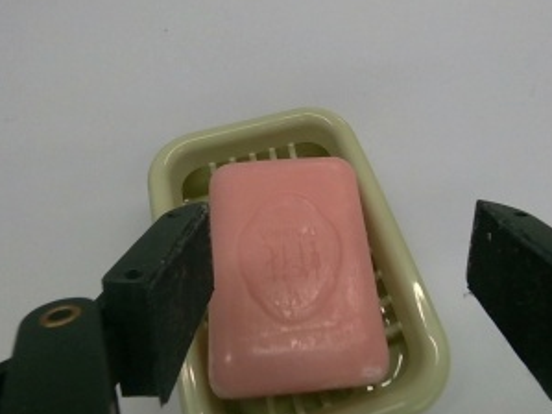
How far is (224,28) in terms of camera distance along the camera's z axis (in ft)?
0.78

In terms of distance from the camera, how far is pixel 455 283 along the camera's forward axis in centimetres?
16.2

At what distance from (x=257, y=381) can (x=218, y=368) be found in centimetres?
1.2

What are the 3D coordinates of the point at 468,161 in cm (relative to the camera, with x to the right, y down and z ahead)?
(9.3, -2.2, 18.8)

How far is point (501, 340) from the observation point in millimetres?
151

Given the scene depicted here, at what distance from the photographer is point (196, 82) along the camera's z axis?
0.22 metres

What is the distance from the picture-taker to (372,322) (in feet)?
0.38

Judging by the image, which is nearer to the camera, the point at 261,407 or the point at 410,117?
the point at 261,407

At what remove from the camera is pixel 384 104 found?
0.21 m

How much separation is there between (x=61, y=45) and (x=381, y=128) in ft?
0.61

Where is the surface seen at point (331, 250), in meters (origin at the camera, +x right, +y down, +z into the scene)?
(0.017, 0.013, 0.123)

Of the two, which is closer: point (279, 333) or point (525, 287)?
point (525, 287)

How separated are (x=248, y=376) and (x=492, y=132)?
16.6cm

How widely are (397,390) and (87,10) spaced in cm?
26.5

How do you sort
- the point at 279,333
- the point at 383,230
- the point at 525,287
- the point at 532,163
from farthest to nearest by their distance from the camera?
the point at 532,163, the point at 383,230, the point at 279,333, the point at 525,287

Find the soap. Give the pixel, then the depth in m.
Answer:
(294, 274), 0.120 m

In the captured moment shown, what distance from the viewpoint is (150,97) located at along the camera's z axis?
215 mm

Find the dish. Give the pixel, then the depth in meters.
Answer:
(425, 348), 0.124 meters

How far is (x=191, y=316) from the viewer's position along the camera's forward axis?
8.4 cm
